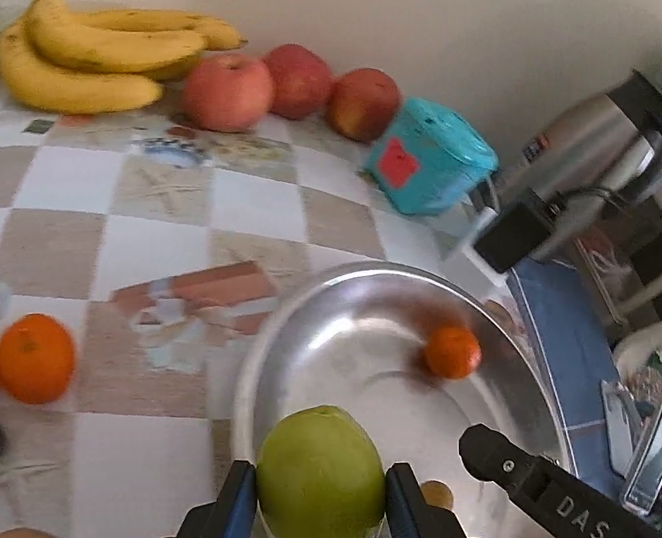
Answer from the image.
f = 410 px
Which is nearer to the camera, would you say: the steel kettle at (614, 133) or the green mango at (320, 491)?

The green mango is nearer the lens.

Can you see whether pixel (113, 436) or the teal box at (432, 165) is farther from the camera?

Farther: the teal box at (432, 165)

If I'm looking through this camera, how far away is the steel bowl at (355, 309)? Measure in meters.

0.248 meters or so.

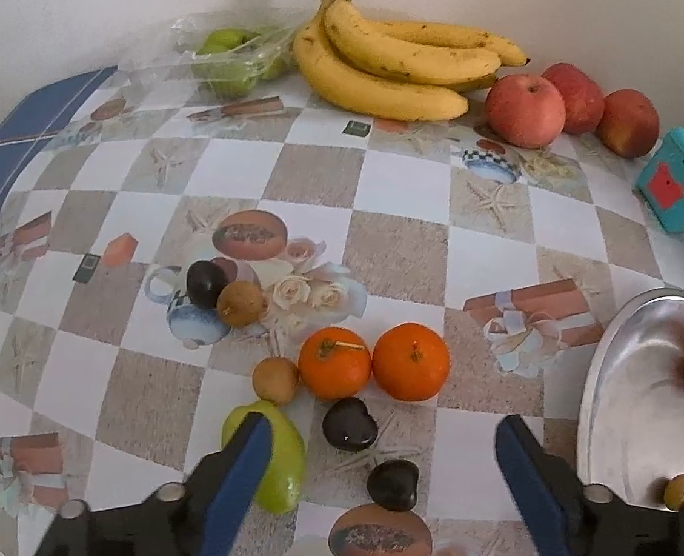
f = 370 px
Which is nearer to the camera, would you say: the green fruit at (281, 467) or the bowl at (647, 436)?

The green fruit is nearer the lens.

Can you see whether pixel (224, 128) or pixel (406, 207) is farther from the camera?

Farther: pixel (224, 128)

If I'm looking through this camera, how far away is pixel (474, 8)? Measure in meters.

0.308 meters or so.

